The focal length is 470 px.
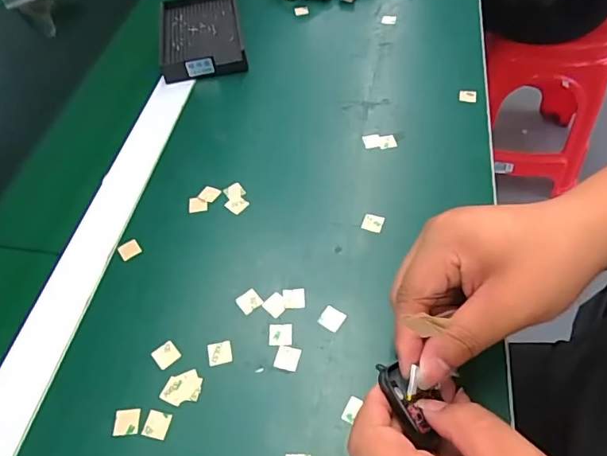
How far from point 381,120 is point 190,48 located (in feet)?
0.76

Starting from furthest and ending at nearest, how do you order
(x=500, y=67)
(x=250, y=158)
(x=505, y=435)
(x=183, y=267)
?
1. (x=500, y=67)
2. (x=250, y=158)
3. (x=183, y=267)
4. (x=505, y=435)

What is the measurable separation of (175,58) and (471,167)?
331mm

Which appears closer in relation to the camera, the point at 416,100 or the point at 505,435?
the point at 505,435

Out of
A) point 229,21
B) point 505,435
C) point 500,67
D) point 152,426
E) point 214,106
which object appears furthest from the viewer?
point 500,67

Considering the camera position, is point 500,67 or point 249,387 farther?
point 500,67

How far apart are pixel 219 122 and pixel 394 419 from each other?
0.33 meters

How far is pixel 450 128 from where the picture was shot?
434 millimetres

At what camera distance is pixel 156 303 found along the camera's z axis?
348 mm

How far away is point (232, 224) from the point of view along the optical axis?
38.8 centimetres

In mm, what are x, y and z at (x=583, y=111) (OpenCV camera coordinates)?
(662, -276, 1118)

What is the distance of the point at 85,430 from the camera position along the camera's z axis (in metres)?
0.30

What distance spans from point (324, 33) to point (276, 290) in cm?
34.3

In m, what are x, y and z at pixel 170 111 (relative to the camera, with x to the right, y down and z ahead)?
(-0.136, -0.120, 0.485)

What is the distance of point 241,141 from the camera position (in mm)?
453

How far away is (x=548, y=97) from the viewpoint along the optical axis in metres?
1.40

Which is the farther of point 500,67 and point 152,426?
point 500,67

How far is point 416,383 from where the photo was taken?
25.7 centimetres

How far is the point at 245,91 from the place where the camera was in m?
0.50

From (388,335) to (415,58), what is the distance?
30.9 centimetres

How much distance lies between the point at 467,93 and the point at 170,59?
31.3 cm

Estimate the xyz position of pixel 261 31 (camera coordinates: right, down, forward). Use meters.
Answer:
(-0.049, -0.229, 0.554)

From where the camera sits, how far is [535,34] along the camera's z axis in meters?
0.96
